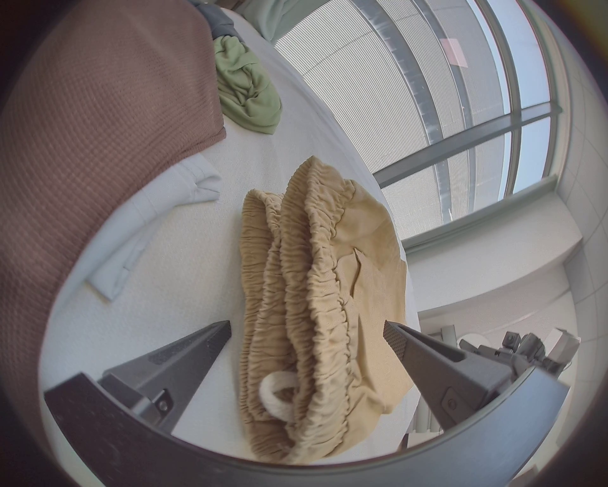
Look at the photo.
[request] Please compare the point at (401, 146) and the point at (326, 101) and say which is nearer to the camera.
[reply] point at (326, 101)
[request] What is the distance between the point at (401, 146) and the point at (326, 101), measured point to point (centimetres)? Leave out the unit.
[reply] 71.7
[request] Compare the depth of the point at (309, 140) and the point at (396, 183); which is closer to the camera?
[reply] point at (309, 140)
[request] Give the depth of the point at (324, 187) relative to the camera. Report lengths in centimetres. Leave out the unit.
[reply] 8.2
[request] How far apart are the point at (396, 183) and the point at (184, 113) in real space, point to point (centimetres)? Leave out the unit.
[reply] 161.7
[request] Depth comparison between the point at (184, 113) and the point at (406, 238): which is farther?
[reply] point at (406, 238)
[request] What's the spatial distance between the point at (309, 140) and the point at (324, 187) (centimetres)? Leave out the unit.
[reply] 22.5
